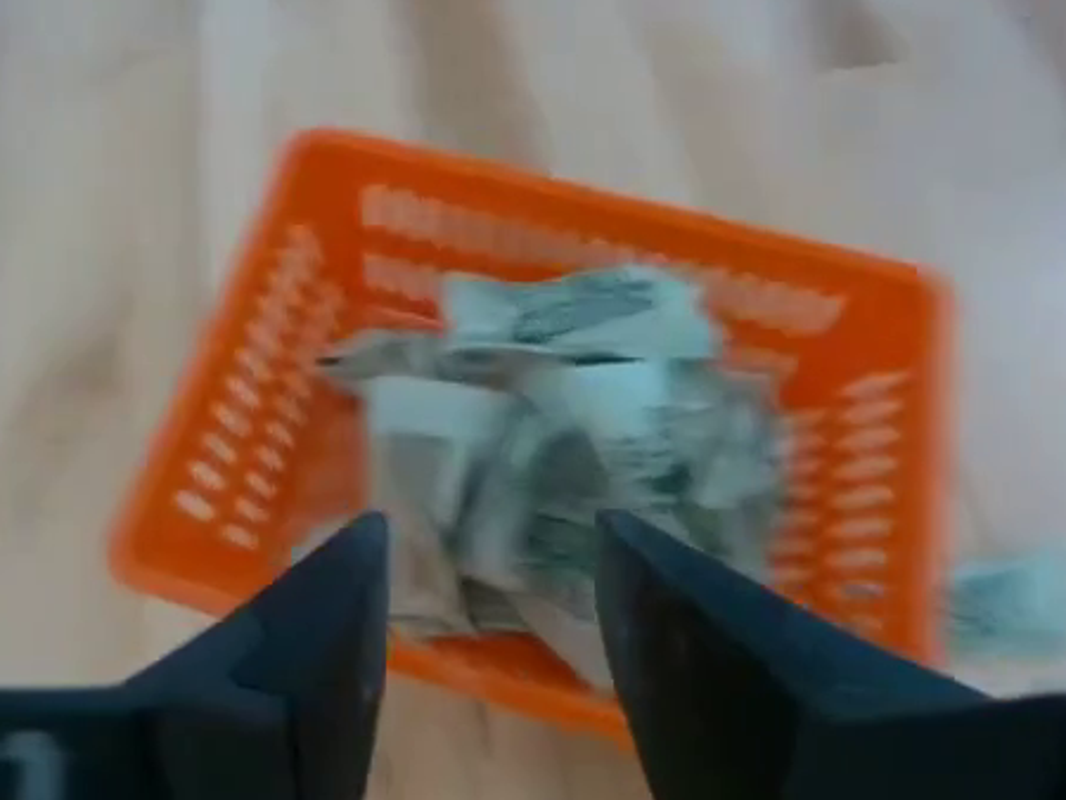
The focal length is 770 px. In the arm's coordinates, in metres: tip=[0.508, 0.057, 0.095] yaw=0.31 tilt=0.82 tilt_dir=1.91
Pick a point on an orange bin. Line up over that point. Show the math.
Orange bin: pixel (389, 214)
Going straight down, the gripper lands at: (486, 645)
Offset right in the image ≈ -0.022 m
Offset up in the image ≈ 0.101 m
Image right, in the arm's axes = (cos(yaw), sin(yaw)) = (cos(0.31), sin(0.31)) = (0.952, 0.305)
Image up, in the arm's axes = (-sin(yaw), cos(yaw)) = (-0.305, 0.952)
Move = offset right × image right + offset up × image up = -0.022 × (0.952, 0.305) + 0.101 × (-0.305, 0.952) = (-0.052, 0.089) m
New position = tip + move = (0.508, 0.057) + (-0.052, 0.089) = (0.456, 0.146) m
Distance to move = √((-0.052)² + 0.089²) = 0.103 m
Lined up to begin with (within 0.02 m)? 0.103 ≥ 0.02, so no
